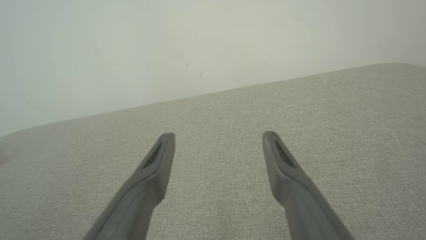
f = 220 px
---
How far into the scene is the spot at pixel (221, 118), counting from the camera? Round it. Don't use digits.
thirty-four centimetres
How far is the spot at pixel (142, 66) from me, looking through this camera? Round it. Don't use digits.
sixty-four centimetres
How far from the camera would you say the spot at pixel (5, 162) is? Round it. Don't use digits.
thirty-nine centimetres
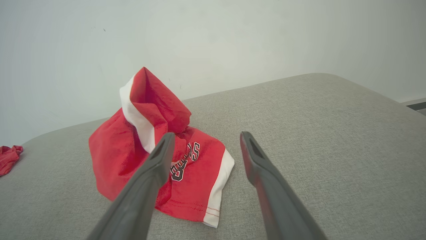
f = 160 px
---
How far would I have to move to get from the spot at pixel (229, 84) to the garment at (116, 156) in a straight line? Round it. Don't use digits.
fifty-two centimetres
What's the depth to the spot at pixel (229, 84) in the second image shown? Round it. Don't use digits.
sixty-two centimetres
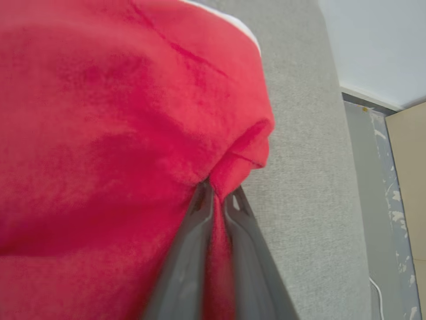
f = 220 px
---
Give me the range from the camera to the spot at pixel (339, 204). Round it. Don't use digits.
nineteen centimetres
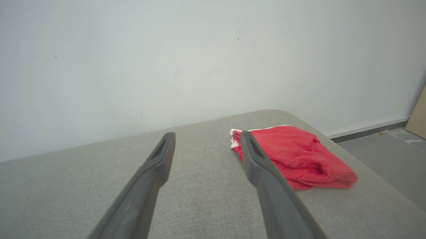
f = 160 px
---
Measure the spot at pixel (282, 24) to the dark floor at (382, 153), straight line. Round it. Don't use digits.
seventy-one centimetres
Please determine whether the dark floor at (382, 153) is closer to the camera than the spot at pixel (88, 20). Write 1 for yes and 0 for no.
0
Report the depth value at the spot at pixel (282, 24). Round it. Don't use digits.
fifty-one centimetres
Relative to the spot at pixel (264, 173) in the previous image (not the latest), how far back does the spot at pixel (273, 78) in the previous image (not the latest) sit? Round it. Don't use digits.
three centimetres
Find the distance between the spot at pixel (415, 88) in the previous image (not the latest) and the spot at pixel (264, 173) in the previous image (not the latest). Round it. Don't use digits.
eighty-two centimetres
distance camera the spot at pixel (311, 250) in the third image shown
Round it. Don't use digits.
sixteen centimetres
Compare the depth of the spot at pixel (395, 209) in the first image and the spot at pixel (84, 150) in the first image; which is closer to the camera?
the spot at pixel (395, 209) in the first image
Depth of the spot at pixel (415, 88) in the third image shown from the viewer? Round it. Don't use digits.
sixty-five centimetres
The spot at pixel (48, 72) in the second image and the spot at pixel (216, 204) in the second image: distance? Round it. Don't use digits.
eighty-one centimetres
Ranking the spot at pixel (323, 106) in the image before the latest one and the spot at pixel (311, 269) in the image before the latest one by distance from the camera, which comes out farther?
the spot at pixel (323, 106) in the image before the latest one
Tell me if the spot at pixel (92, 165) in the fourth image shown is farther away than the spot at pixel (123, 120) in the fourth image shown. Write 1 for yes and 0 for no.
0
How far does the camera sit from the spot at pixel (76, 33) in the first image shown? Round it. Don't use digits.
sixty-one centimetres
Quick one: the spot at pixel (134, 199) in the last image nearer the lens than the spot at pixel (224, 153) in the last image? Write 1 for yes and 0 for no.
1
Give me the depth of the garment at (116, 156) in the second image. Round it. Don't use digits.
eighteen centimetres
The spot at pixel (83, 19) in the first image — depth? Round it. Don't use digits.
fifty-nine centimetres
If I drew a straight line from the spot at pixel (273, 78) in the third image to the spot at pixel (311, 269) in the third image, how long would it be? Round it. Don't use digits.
sixteen centimetres
